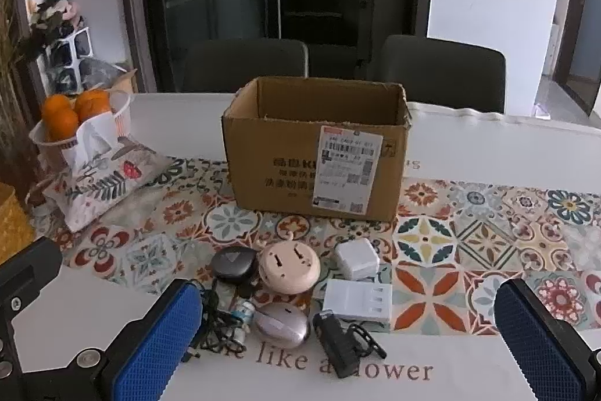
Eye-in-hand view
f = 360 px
- Measure longest side of the white adapter @ x=350, y=300. Round it. Answer in a sentence.
- A ruler laid along the white adapter @ x=350, y=300 would read about 0.08 m.
- How wide is the white cube charger @ x=357, y=255, so I know how far to open the claw? Round it. Answer in a sentence.
- Edge to edge, the white cube charger @ x=357, y=255 spans 0.05 m.
- Would the cardboard box @ x=276, y=121 go between two walls 0.4 m apart?
- yes
